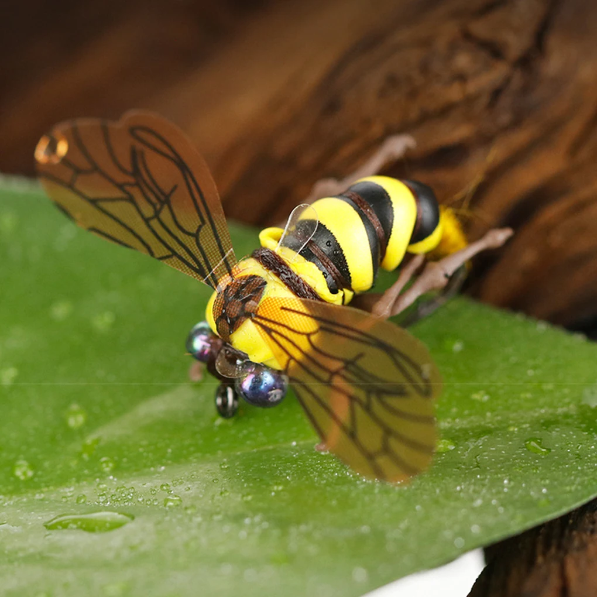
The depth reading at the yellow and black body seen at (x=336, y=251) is 13.0 centimeters.
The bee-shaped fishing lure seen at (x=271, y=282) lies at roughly 12.7 centimeters from the camera.
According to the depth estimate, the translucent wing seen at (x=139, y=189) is 13.7 centimeters from the camera.
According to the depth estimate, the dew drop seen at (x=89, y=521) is 11.6 centimeters from the camera.
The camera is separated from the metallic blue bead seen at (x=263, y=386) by 12.4 centimeters.
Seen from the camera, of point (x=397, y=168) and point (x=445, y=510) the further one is point (x=397, y=168).
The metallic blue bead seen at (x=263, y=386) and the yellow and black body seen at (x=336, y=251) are 1.8 centimeters apart.
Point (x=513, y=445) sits 11.7 centimeters from the camera.
